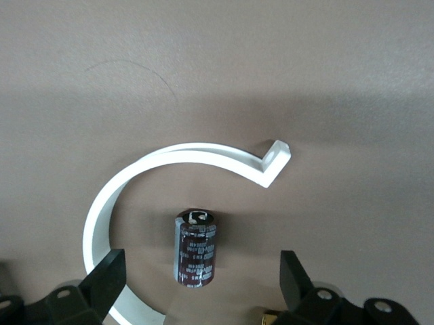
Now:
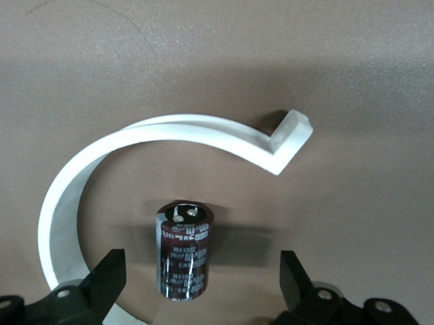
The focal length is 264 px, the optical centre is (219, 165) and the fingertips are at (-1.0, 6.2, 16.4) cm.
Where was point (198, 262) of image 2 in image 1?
[208, 255]
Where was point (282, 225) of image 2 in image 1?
[273, 227]
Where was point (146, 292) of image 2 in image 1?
[165, 280]
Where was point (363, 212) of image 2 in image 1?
[335, 218]
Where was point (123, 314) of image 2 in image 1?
[140, 304]
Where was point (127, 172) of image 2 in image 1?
[152, 186]
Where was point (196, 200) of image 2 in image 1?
[205, 208]
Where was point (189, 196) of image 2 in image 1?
[200, 204]
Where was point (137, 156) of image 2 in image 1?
[160, 174]
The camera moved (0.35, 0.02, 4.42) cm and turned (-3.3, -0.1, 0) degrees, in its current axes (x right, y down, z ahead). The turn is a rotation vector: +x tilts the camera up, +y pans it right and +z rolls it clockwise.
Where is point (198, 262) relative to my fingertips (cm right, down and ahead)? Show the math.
Match in image 1: (208, 255)
Lens distortion: small
With the camera's turn undone = (208, 255) rotated by (3.3, 0.1, 0) degrees = (209, 238)
Shift in y = 238 - 262 = -24 px
Pixels from centre = 238 - 165 = 73 px
Depth = (focal length · move down - pixels from centre · move ahead) / shift = (264 · 0.02 - 73 · 4.42) / (-24) = (5.28 - 322.66) / (-24) = -317.38 / (-24) = 13.2 cm
Right of the camera = (x - centre x) · depth / focal length = (198 - 219) · 13.2 / 264 = -1.1 cm
Down from the camera = (y - centre y) · depth / focal length = (262 - 165) · 13.2 / 264 = 4.8 cm
From the fingertips = (right, down, depth) - fingertips = (-1.1, 4.8, 13.2) - (-1.0, 6.2, 16.4) = (-0.1, -1.4, -3.2) cm
If I closed now, would that point be between the fingertips? maybe
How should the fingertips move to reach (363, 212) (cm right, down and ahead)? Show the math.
Match in image 1: (335, 218)
Lens distortion: small
With the camera's turn undone = (335, 218) rotated by (3.3, 0.1, 0) degrees = (334, 202)
Shift in x = 334 - 363 = -29 px
Pixels from centre = 334 - 219 = 115 px
Depth = (focal length · move right - pixels from centre · move ahead) / shift = (264 · 0.35 - 115 · 4.42) / (-29) = (92.4 - 508.3) / (-29) = -415.9 / (-29) = 14.3 cm
Right of the camera = (x - centre x) · depth / focal length = (363 - 219) · 14.3 / 264 = 7.8 cm
Down from the camera = (y - centre y) · depth / focal length = (212 - 165) · 14.3 / 264 = 2.5 cm
From the fingertips = (right, down, depth) - fingertips = (7.8, 2.5, 14.3) - (-1.0, 6.2, 16.4) = (8.8, -3.7, -2.1) cm
If I closed now, would that point be between the fingertips? no
